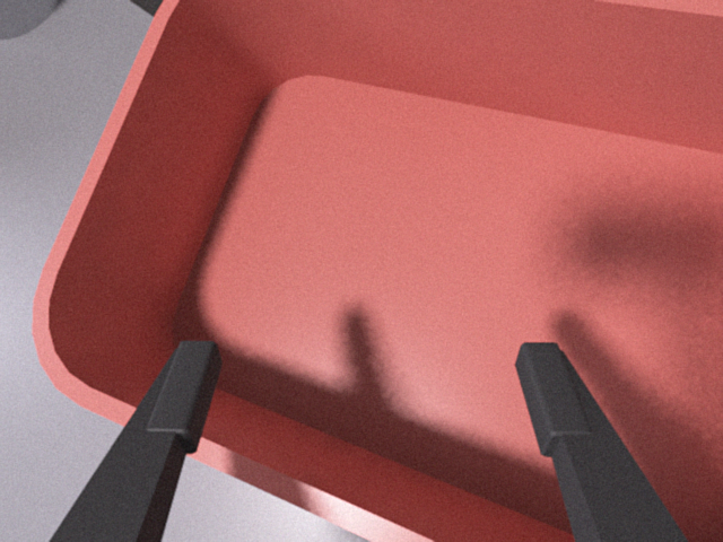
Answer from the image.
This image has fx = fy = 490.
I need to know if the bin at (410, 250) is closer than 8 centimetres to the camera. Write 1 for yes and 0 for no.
0
